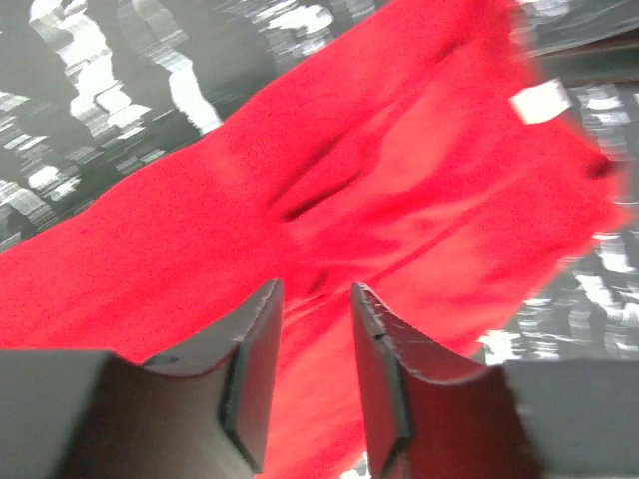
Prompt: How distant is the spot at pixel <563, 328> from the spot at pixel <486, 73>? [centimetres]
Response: 21.4 centimetres.

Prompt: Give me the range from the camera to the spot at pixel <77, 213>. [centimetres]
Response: 21.6 centimetres.

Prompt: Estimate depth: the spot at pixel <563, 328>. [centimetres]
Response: 32.0 centimetres.

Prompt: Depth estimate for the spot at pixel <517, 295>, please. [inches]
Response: 12.0 inches.

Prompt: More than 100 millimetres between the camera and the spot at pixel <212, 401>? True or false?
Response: False.

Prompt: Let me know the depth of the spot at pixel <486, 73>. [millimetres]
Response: 284 millimetres.

